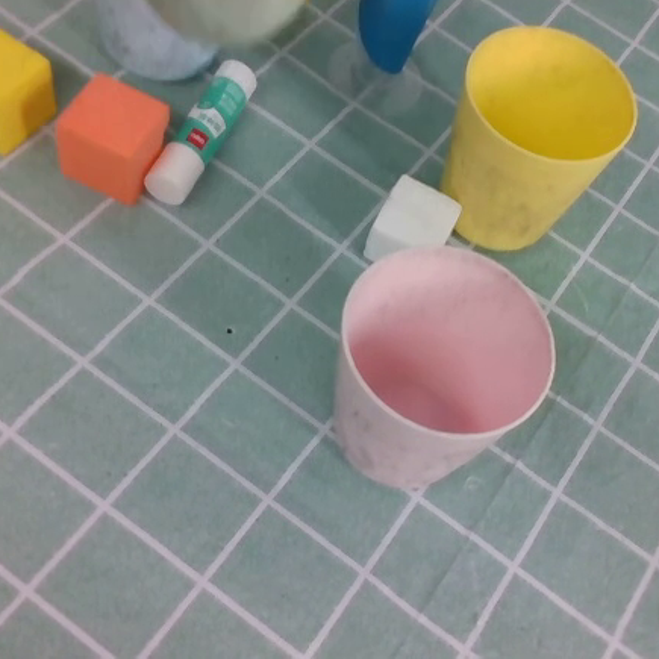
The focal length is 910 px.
max dimension of the yellow cup at pixel (546,129)	10.6 cm
far object the pink cup at pixel (447,364) vs the yellow cup at pixel (546,129)	The yellow cup
the yellow cup at pixel (546,129) width	7.3 cm
